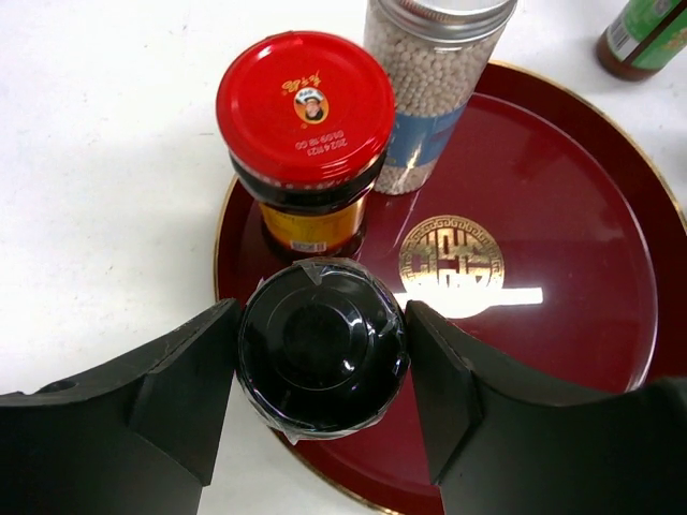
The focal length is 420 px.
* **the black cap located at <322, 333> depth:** 12.5 centimeters
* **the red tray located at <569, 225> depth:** 28.9 centimeters
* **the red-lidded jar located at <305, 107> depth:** 15.1 centimeters
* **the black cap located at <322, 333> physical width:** 5.3 centimeters
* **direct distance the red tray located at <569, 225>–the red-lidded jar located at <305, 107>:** 22.4 centimeters
